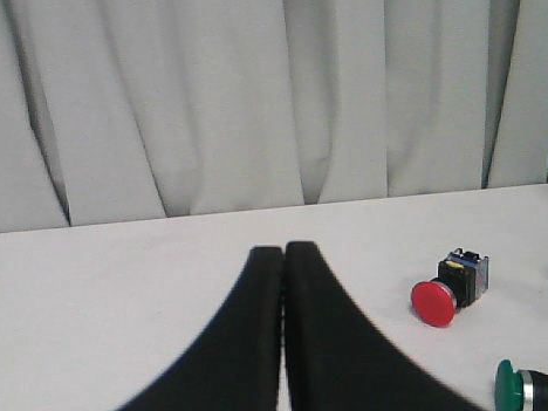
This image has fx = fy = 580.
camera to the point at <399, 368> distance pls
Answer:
The distance between the lens and the point at <399, 368> is 7.6cm.
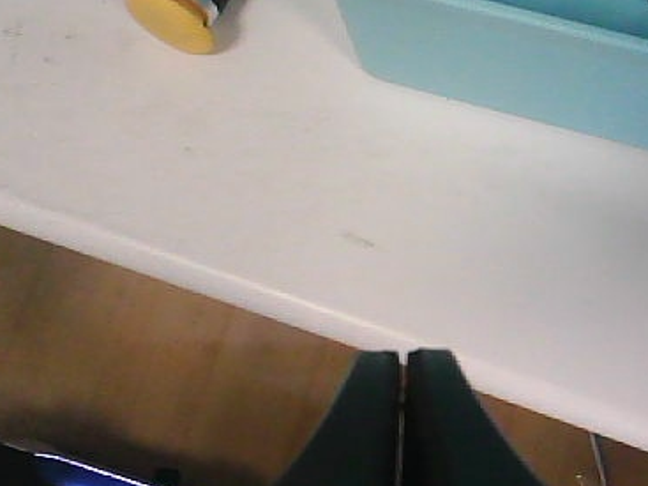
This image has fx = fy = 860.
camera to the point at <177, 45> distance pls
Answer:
The distance between the lens and the point at <177, 45> is 35.8cm.
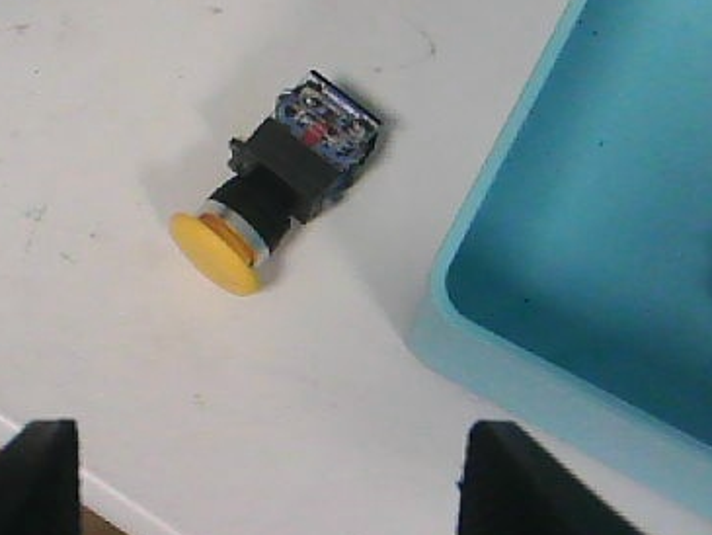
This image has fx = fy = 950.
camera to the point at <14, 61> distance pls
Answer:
The distance between the lens and the point at <14, 61> is 36.1cm.
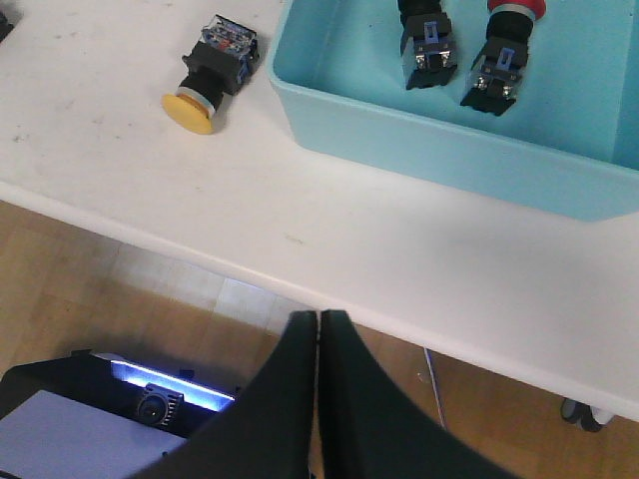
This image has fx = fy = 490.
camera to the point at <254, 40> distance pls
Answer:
The distance between the lens and the point at <254, 40> is 35.2cm.
